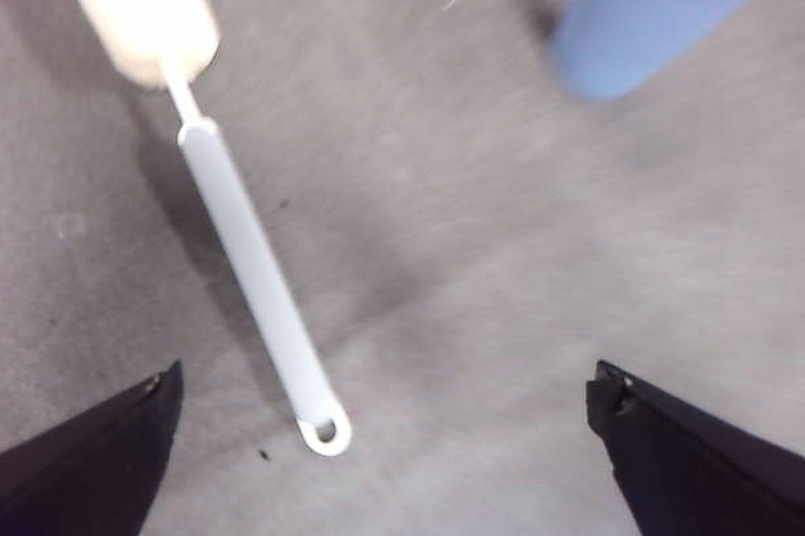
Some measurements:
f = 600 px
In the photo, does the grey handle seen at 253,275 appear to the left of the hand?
yes
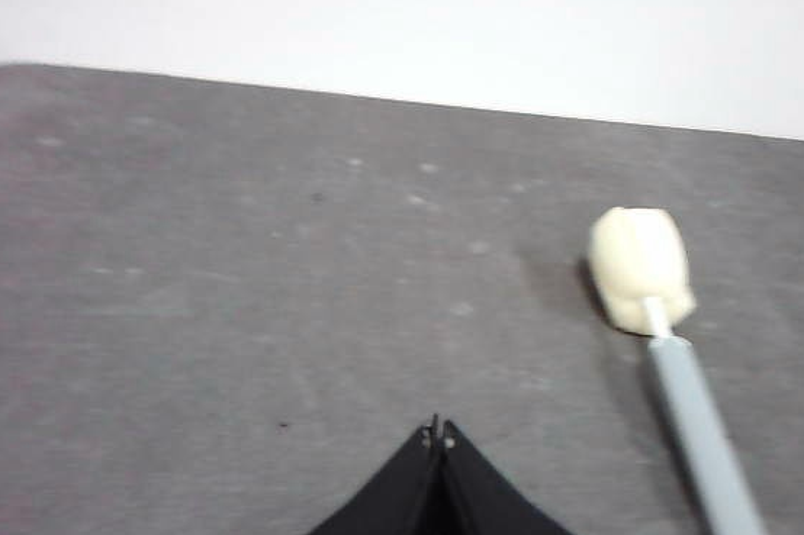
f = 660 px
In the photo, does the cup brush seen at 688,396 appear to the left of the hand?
no
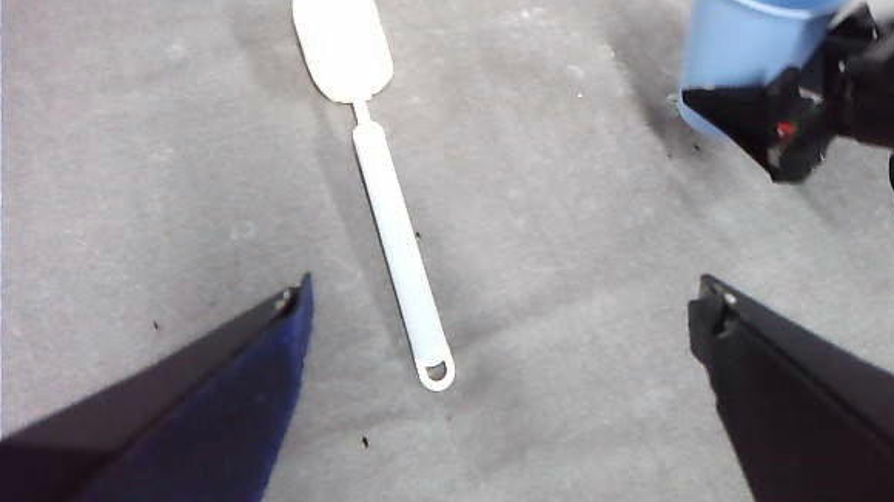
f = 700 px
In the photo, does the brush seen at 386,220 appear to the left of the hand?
yes
